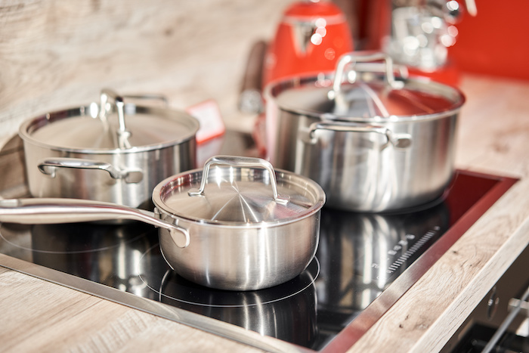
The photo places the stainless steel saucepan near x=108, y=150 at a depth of 966 millimetres.
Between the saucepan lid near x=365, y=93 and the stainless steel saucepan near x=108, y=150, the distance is 329 millimetres.
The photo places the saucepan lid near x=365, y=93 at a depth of 1107 millimetres.
